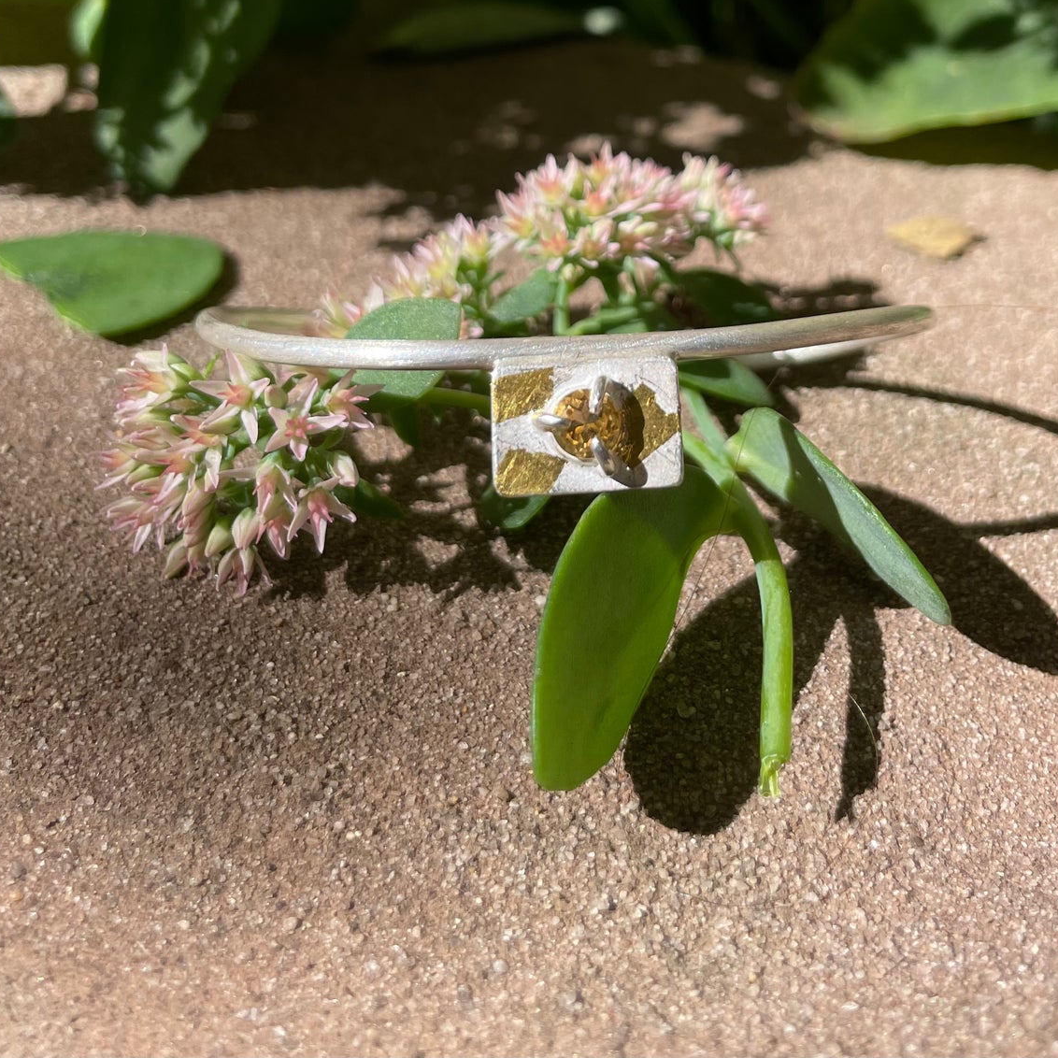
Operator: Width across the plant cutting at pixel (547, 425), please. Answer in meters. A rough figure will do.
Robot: 0.06 m
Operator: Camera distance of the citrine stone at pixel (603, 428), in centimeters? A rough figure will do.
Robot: 17 cm
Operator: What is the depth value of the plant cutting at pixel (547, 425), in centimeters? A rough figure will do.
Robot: 17 cm
